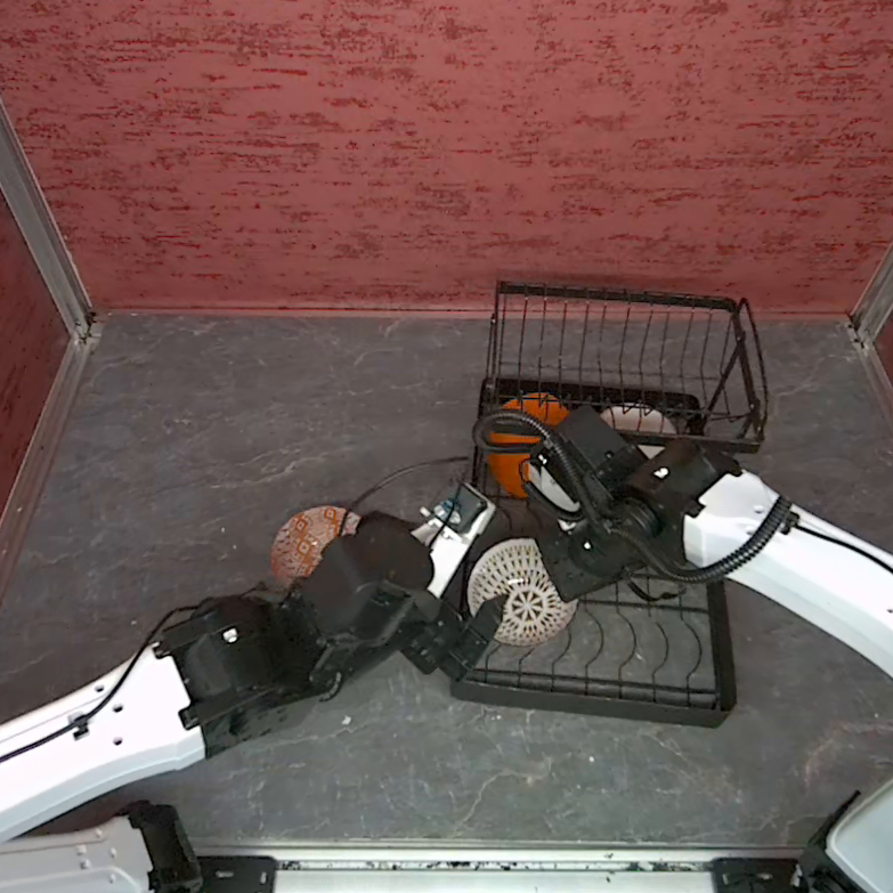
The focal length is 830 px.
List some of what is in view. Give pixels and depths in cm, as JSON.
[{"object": "black wire dish rack", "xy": [656, 643], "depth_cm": 90.6}]
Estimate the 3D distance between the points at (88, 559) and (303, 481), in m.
0.269
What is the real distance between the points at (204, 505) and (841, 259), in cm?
95.7
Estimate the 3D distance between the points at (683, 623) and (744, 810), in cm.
18.7
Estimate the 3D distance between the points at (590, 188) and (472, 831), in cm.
77.5
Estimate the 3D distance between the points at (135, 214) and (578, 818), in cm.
92.6
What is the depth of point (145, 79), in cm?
97.6
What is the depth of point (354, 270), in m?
1.204
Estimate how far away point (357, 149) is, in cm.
104.8
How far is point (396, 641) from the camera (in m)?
0.597
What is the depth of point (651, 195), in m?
1.104
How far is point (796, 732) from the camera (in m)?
0.861
